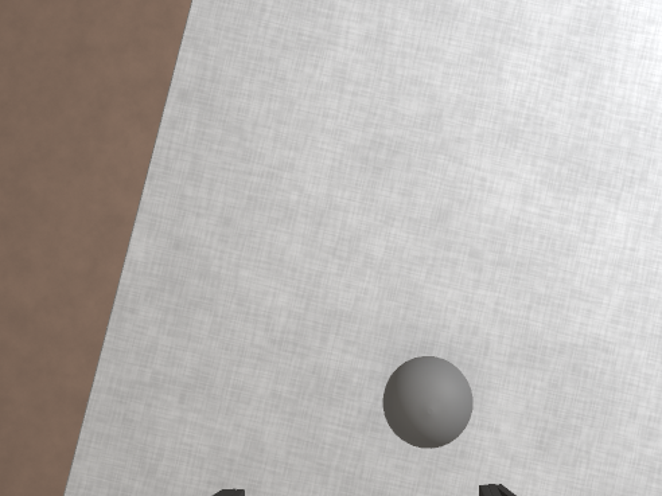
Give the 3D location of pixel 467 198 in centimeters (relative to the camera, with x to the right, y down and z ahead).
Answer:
(11.2, -4.0, 43.5)

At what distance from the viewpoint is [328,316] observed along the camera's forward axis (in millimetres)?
442

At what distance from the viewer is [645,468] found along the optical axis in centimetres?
39.7

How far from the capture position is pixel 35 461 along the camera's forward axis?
1.35 meters

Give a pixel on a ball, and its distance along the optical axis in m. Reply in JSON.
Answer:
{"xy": [428, 402], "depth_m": 0.361}

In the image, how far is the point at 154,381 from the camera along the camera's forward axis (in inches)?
17.95

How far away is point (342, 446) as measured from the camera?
16.98 inches

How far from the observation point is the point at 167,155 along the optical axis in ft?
1.54

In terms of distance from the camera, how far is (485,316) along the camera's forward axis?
1.394 feet

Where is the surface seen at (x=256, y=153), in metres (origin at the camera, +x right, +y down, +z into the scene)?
(-0.059, -0.076, 0.461)

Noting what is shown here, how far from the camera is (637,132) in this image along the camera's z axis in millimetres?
421
